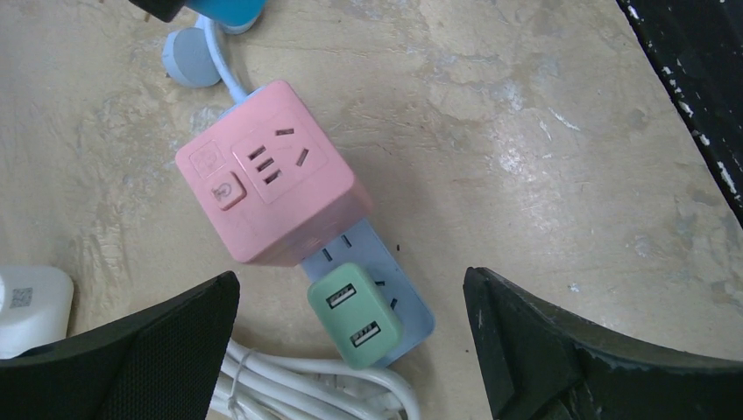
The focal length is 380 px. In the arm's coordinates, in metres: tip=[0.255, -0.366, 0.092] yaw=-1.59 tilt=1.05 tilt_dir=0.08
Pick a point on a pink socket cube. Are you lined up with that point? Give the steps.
Pink socket cube: pixel (264, 184)
Going straight down, the gripper lands at: (359, 275)
Error right in the image: about -0.036 m
Error up in the image: about 0.035 m
Image right, in the arm's axes = (cos(yaw), sin(yaw)) = (cos(-1.59), sin(-1.59)) = (-0.019, -1.000)
Image up, in the arm's axes = (-sin(yaw), cos(yaw)) = (1.000, -0.019)
Move = error right * image right + error up * image up = -0.036 * (-0.019, -1.000) + 0.035 * (1.000, -0.019) = (0.036, 0.035) m
New position = tip + move = (0.255, -0.366) + (0.036, 0.035) = (0.291, -0.331) m
Length of the move = sqrt(0.036^2 + 0.035^2) = 0.050 m
Lined up (within 0.02 m)? 0.050 >= 0.02, so no
